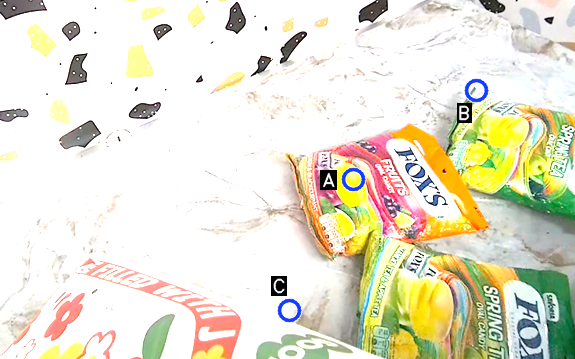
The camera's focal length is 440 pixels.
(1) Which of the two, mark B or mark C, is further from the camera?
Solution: Mark B, I'd say.
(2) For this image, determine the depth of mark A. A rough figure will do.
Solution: Its depth is about 0.49 m.
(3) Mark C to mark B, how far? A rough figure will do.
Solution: It comes to 0.38 m.
